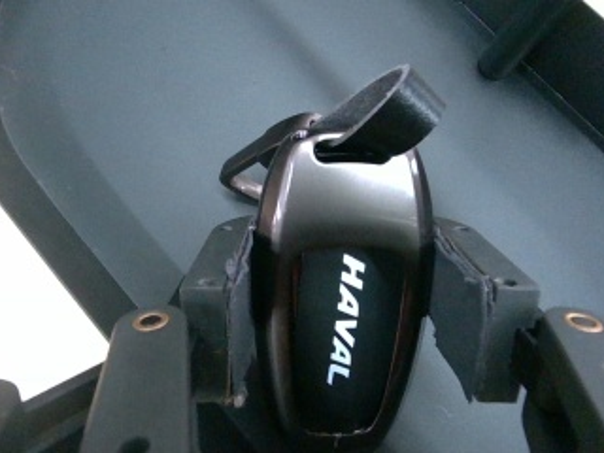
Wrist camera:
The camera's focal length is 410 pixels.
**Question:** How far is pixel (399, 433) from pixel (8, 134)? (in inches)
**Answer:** 6.2 inches

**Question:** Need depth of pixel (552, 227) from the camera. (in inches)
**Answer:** 5.2 inches

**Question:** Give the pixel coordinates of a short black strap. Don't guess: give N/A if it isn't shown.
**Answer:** (382, 112)

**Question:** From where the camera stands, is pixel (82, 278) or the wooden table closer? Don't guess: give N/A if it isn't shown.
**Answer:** N/A

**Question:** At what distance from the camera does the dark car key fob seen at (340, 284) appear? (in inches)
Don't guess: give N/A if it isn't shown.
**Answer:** 3.3 inches

